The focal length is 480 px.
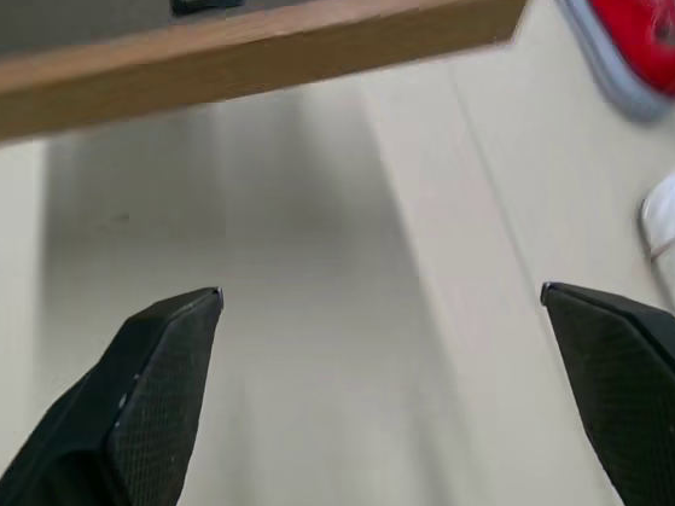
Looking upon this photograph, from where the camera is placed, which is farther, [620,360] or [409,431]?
[409,431]

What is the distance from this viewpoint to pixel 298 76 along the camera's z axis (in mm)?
133

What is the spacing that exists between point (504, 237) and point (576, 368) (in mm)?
210

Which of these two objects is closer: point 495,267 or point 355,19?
point 355,19

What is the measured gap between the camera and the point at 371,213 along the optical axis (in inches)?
10.37

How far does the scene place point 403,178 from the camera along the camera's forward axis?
0.286 metres

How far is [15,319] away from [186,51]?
0.549 feet

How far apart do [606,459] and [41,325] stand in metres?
0.228

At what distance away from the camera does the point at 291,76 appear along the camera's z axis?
0.132 metres

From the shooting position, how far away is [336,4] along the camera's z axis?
4.84 inches

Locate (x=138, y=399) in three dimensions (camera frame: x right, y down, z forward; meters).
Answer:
(-0.027, 0.020, 0.063)

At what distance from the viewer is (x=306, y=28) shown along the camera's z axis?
4.76 inches

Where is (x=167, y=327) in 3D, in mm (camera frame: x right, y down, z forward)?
(-27, 12, 75)

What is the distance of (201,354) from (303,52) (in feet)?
0.272

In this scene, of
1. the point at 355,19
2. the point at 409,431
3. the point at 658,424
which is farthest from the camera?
the point at 409,431

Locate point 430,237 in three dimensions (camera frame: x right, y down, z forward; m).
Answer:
(0.053, -0.009, 0.271)

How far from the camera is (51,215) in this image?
238mm

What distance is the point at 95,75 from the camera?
118mm

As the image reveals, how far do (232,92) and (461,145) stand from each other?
0.720 feet

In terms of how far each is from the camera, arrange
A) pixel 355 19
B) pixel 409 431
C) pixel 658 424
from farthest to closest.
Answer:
pixel 409 431 → pixel 355 19 → pixel 658 424

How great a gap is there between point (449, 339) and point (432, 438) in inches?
1.98

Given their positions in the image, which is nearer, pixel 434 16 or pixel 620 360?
pixel 620 360

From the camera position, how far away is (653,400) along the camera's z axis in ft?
0.219
